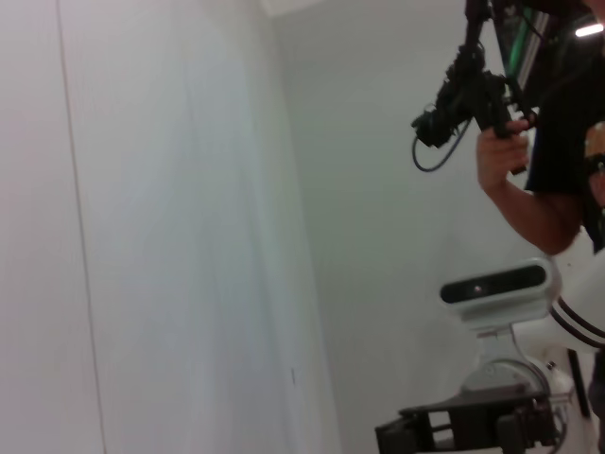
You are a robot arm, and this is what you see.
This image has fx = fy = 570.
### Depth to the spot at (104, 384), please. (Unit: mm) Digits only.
674

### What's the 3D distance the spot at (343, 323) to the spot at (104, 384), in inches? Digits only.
37.1

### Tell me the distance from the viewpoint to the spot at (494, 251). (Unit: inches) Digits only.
58.3

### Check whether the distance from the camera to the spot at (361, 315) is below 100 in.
Yep.

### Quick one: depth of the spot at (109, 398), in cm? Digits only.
67.7

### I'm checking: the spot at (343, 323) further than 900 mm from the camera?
Yep.

